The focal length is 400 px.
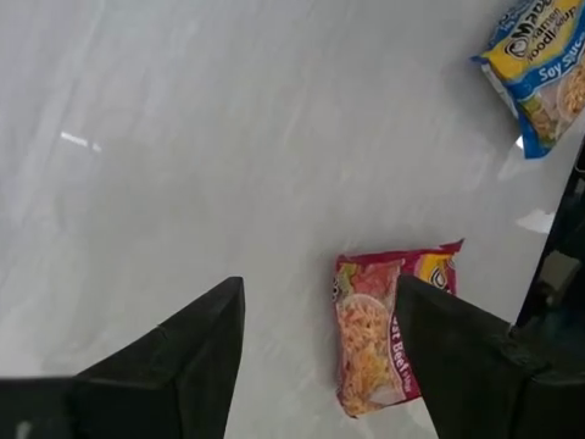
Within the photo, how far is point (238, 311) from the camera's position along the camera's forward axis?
0.09 metres

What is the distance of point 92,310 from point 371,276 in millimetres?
176

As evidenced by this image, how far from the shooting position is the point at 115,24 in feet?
0.74

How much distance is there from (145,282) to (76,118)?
0.339ft

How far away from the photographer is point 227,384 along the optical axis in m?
0.08

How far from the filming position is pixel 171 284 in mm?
246

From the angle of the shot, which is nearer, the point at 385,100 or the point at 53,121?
the point at 53,121

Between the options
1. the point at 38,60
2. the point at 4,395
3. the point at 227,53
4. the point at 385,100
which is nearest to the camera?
the point at 4,395

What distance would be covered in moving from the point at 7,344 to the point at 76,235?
6.9 centimetres

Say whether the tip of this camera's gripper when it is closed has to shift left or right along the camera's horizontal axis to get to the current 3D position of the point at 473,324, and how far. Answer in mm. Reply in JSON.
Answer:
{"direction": "right", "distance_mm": 24}

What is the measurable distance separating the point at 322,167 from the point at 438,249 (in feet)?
0.34

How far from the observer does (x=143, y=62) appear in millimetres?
235

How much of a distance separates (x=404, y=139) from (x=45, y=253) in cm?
25.3

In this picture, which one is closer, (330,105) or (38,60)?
(38,60)

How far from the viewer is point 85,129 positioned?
0.23 meters

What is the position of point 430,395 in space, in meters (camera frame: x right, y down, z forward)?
(0.030, 0.039, 0.086)

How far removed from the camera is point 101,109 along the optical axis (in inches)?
9.05

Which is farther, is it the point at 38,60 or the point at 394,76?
the point at 394,76

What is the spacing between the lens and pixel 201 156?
0.827ft

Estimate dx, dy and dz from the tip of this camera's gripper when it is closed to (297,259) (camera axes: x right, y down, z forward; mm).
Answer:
(-6, 8, 167)

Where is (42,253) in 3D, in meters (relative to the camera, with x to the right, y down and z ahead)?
(-0.143, 0.019, 0.222)

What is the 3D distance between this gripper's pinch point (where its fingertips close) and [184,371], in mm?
57

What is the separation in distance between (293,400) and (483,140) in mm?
260

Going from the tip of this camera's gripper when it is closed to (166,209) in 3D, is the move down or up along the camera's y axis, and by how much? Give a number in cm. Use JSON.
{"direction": "up", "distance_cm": 2.6}

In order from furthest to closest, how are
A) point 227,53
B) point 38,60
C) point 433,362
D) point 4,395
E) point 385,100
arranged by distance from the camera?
point 385,100 → point 227,53 → point 38,60 → point 433,362 → point 4,395

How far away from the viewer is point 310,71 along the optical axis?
27.3cm

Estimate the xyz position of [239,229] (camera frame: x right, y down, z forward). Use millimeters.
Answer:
(-35, 7, 259)
